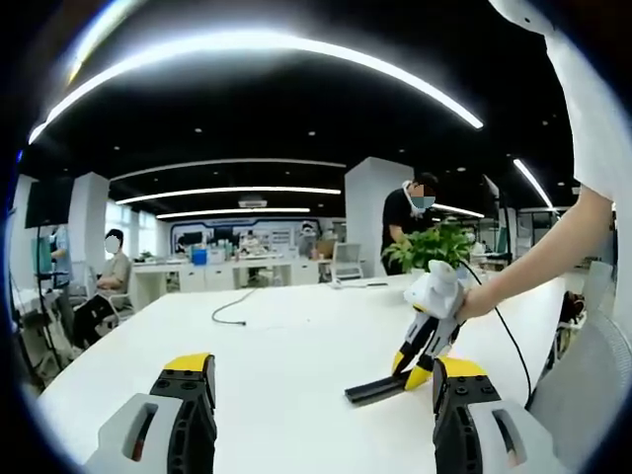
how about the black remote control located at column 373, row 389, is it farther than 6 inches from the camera Yes
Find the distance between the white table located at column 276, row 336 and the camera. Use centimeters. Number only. 51.0
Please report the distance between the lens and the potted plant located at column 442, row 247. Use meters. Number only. 0.674
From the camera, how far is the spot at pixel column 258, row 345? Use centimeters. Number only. 45.5
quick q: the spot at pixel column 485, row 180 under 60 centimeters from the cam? No
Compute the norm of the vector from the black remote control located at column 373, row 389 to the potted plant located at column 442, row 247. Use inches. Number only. 22.9
